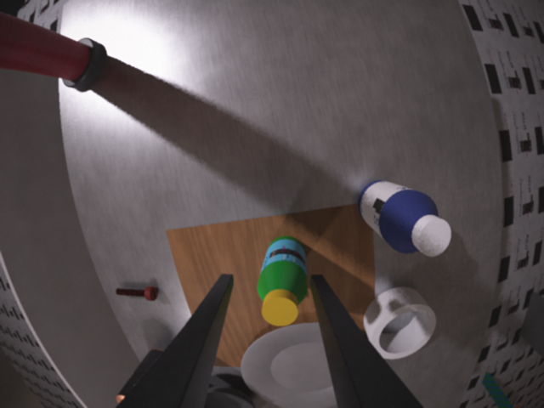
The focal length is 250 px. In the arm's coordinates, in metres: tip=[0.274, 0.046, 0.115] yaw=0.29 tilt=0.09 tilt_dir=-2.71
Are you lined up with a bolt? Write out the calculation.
Bolt: at (149, 292)
Spot straight below the gripper: (284, 215)
Error right in the image ≈ -0.200 m
Error up in the image ≈ -0.124 m
Image right, in the arm's axes = (cos(yaw), sin(yaw)) = (cos(0.29), sin(0.29)) = (0.958, 0.286)
Image up, in the arm's axes = (-sin(yaw), cos(yaw)) = (-0.286, 0.958)
Move = error right × image right + error up × image up = -0.200 × (0.958, 0.286) + (-0.124) × (-0.286, 0.958) = (-0.156, -0.176) m
Target = tip + move = (0.274, 0.046) + (-0.156, -0.176) = (0.118, -0.130) m
Distance to move = √((-0.156)² + (-0.176)²) = 0.235 m
Lined up (within 0.02 m)? 0.235 ≥ 0.02, so no
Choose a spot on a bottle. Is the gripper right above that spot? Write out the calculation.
Bottle: at (283, 280)
Spot straight below the gripper: (284, 215)
Error right in the image ≈ 0.004 m
Error up in the image ≈ -0.035 m
Image right, in the arm's axes = (cos(yaw), sin(yaw)) = (cos(0.29), sin(0.29)) = (0.958, 0.286)
Image up, in the arm's axes = (-sin(yaw), cos(yaw)) = (-0.286, 0.958)
Move = error right × image right + error up × image up = 0.004 × (0.958, 0.286) + (-0.035) × (-0.286, 0.958) = (0.014, -0.032) m
Target = tip + move = (0.274, 0.046) + (0.014, -0.032) = (0.288, 0.014) m
Distance to move = √(0.014² + (-0.032)²) = 0.035 m
Lined up (within 0.02 m)? 0.035 ≥ 0.02, so no
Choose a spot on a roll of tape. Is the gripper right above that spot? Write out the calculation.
Roll of tape: at (406, 336)
Spot straight below the gripper: (284, 215)
Error right in the image ≈ 0.194 m
Error up in the image ≈ -0.184 m
Image right, in the arm's axes = (cos(yaw), sin(yaw)) = (cos(0.29), sin(0.29)) = (0.958, 0.286)
Image up, in the arm's axes = (-sin(yaw), cos(yaw)) = (-0.286, 0.958)
Move = error right × image right + error up × image up = 0.194 × (0.958, 0.286) + (-0.184) × (-0.286, 0.958) = (0.238, -0.121) m
Target = tip + move = (0.274, 0.046) + (0.238, -0.121) = (0.512, -0.075) m
Distance to move = √(0.238² + (-0.121)²) = 0.267 m
Lined up (within 0.02 m)? 0.267 ≥ 0.02, so no
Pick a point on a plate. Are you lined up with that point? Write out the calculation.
Plate: at (290, 368)
Spot straight below the gripper: (284, 215)
Error right in the image ≈ 0.016 m
Error up in the image ≈ -0.264 m
Image right, in the arm's axes = (cos(yaw), sin(yaw)) = (cos(0.29), sin(0.29)) = (0.958, 0.286)
Image up, in the arm's axes = (-sin(yaw), cos(yaw)) = (-0.286, 0.958)
Move = error right × image right + error up × image up = 0.016 × (0.958, 0.286) + (-0.264) × (-0.286, 0.958) = (0.091, -0.248) m
Target = tip + move = (0.274, 0.046) + (0.091, -0.248) = (0.365, -0.202) m
Distance to move = √(0.091² + (-0.248)²) = 0.264 m
Lined up (within 0.02 m)? 0.264 ≥ 0.02, so no
